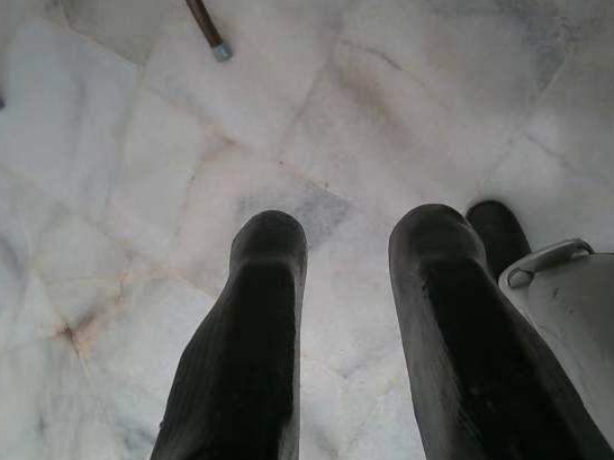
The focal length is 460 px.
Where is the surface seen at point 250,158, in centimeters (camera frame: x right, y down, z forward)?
(-8.2, -10.4, 66.4)

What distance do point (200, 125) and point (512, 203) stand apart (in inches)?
17.65

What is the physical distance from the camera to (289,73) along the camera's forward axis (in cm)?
64.0

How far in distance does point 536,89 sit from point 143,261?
620 millimetres

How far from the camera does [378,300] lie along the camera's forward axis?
0.643 metres

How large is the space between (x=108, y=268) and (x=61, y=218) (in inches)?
4.77

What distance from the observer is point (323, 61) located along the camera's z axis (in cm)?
62.6

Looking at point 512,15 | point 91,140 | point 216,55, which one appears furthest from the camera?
point 91,140

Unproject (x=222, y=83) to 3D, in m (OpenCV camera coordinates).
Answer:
(-0.124, -0.213, 0.663)

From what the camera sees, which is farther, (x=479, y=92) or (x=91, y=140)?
(x=91, y=140)

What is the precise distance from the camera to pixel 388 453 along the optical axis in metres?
0.669

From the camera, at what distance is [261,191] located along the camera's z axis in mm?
666

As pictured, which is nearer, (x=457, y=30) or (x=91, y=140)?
(x=457, y=30)

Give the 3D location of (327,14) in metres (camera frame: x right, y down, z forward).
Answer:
(0.028, -0.296, 0.617)

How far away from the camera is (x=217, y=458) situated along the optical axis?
6.9 centimetres

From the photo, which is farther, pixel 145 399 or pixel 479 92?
pixel 145 399

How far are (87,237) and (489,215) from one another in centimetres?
62.7

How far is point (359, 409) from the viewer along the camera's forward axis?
673 mm

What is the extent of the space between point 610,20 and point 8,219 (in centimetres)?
96.4

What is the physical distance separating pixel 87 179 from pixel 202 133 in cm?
22.6

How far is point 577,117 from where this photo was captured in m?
0.549

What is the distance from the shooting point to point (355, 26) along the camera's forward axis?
610mm

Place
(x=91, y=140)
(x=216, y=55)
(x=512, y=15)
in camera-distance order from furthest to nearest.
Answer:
(x=91, y=140) > (x=216, y=55) > (x=512, y=15)
